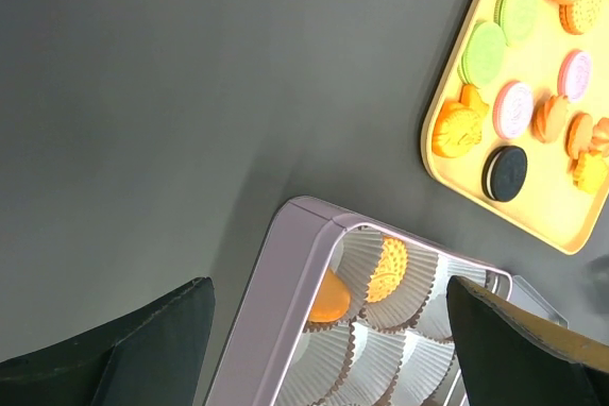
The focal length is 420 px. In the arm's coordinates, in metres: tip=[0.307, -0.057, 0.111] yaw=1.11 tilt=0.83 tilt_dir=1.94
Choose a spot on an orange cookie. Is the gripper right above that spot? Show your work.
Orange cookie: at (579, 136)
Where the gripper would land: (225, 227)
Gap right in the image ≈ 0.357 m
Gap up in the image ≈ 0.033 m
Image right, in the arm's axes = (cos(yaw), sin(yaw)) = (cos(1.11), sin(1.11)) = (0.445, 0.896)
Image up, in the arm's axes = (-sin(yaw), cos(yaw)) = (-0.896, 0.445)
Move = gap right × image right + gap up × image up = 0.357 × (0.445, 0.896) + 0.033 × (-0.896, 0.445) = (0.129, 0.335) m
Target = tip + move = (0.307, -0.057) + (0.129, 0.335) = (0.436, 0.278) m
Distance to move = √(0.129² + 0.335²) = 0.359 m
Lined up (within 0.02 m)? 0.359 ≥ 0.02, so no
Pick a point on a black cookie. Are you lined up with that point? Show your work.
Black cookie: at (504, 176)
Where the gripper would land: (225, 227)
Gap right in the image ≈ 0.231 m
Gap up in the image ≈ 0.006 m
Image right, in the arm's axes = (cos(yaw), sin(yaw)) = (cos(1.11), sin(1.11)) = (0.445, 0.896)
Image up, in the arm's axes = (-sin(yaw), cos(yaw)) = (-0.896, 0.445)
Move = gap right × image right + gap up × image up = 0.231 × (0.445, 0.896) + 0.006 × (-0.896, 0.445) = (0.097, 0.210) m
Target = tip + move = (0.307, -0.057) + (0.097, 0.210) = (0.404, 0.153) m
Distance to move = √(0.097² + 0.210²) = 0.231 m
Lined up (within 0.02 m)? 0.231 ≥ 0.02, so no
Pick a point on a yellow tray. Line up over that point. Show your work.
Yellow tray: at (551, 208)
Where the gripper would land: (225, 227)
Gap right in the image ≈ 0.342 m
Gap up in the image ≈ -0.038 m, ignoring height (the point only appears above the landing spot because of the viewpoint)
Image right, in the arm's axes = (cos(yaw), sin(yaw)) = (cos(1.11), sin(1.11)) = (0.445, 0.896)
Image up, in the arm's axes = (-sin(yaw), cos(yaw)) = (-0.896, 0.445)
Move = gap right × image right + gap up × image up = 0.342 × (0.445, 0.896) + (-0.038) × (-0.896, 0.445) = (0.186, 0.290) m
Target = tip + move = (0.307, -0.057) + (0.186, 0.290) = (0.493, 0.233) m
Distance to move = √(0.186² + 0.290²) = 0.345 m
Lined up before moving (within 0.02 m)? 0.345 ≥ 0.02, so no
